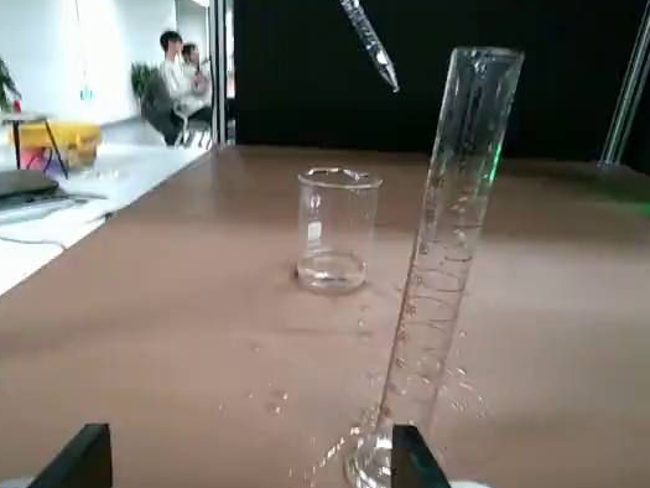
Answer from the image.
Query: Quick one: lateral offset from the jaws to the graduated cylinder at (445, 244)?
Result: 8.1cm to the right, approximately.
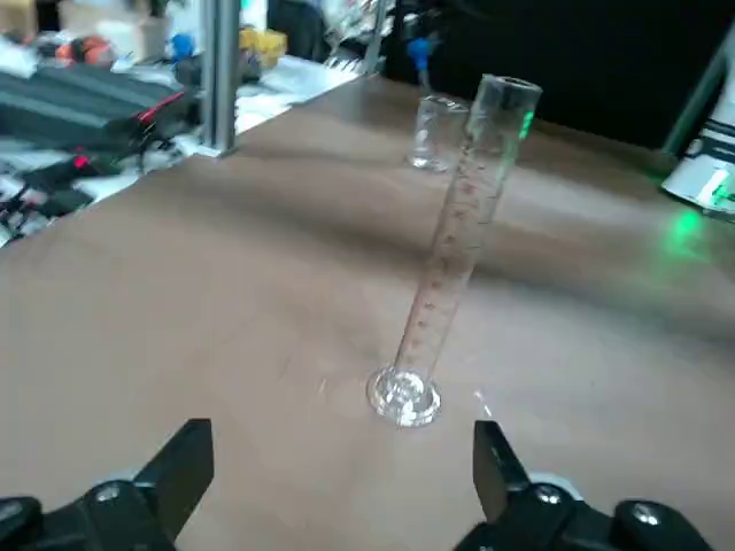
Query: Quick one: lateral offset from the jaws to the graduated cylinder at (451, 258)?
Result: 5.7cm to the right, approximately.
